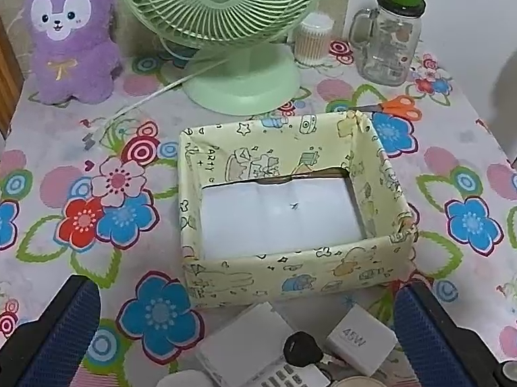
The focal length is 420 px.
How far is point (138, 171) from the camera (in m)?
0.500
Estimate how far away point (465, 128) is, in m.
0.562
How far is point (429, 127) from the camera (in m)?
0.561
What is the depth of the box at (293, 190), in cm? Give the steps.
Physical size ≈ 17.6 cm
Endpoints: (286, 118), (304, 294)
Apparent size = √((304 - 286)² + (294 - 118)²) = 177 px
Distance from the camera = focal length · physical size / apparent size = 420 · 17.6 / 177 = 41.8 cm
